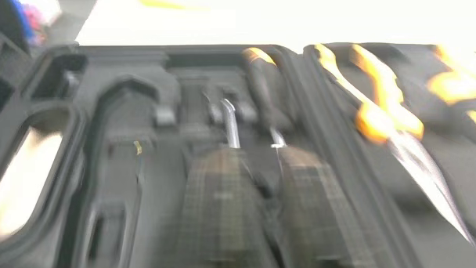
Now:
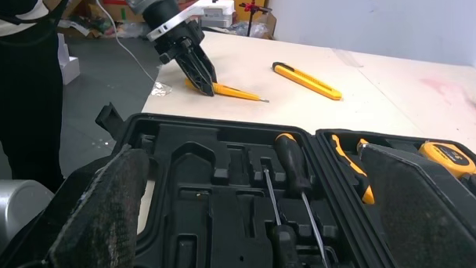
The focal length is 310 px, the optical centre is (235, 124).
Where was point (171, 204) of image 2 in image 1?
[91, 168]
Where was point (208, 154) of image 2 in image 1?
[152, 92]
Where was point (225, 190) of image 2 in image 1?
[173, 139]
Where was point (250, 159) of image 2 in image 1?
[208, 93]
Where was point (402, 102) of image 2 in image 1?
[418, 1]
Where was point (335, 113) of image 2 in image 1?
[332, 22]
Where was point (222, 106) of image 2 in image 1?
[185, 27]
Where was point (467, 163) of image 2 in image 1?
out of view
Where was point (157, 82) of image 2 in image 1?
[102, 4]
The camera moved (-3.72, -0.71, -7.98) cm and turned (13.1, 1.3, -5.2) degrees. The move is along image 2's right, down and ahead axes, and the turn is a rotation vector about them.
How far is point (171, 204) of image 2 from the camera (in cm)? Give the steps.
Same point in image 1: (91, 168)
Lens distortion: small
Corrected for the turn = (91, 168) rotated by (-13.1, -1.3, 5.2) degrees = (67, 230)
Shift in x = 67 - 171 = -104 px
Pixels from centre = 67 - 235 = -168 px
Depth = (focal length * move right - pixels from centre * move ahead) / shift = (310 * (-3.72) - (-168) * (-7.98)) / (-104) = (-1153.2 - 1340.64) / (-104) = -2493.84 / (-104) = 24.0 cm
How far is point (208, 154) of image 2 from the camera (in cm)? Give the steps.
Same point in image 1: (152, 92)
Lens distortion: small
Corrected for the turn = (152, 92) rotated by (-13.1, -1.3, 5.2) degrees = (144, 155)
Shift in x = 144 - 208 = -64 px
Pixels from centre = 144 - 235 = -91 px
Depth = (focal length * move right - pixels from centre * move ahead) / shift = (310 * (-3.72) - (-91) * (-7.98)) / (-64) = (-1153.2 - 726.18) / (-64) = -1879.38 / (-64) = 29.4 cm
